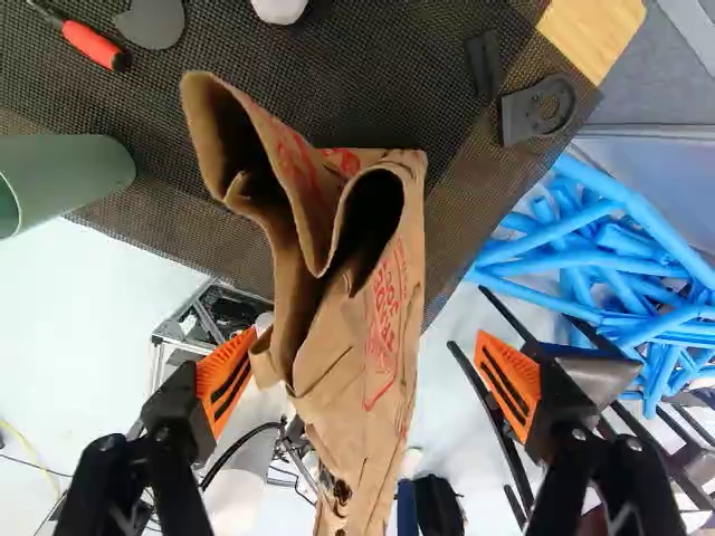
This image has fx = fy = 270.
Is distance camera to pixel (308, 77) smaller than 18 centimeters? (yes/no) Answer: no
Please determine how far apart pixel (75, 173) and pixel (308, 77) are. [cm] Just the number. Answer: 27.4
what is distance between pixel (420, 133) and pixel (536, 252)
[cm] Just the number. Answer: 93.0
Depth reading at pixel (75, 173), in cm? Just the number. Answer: 26.7
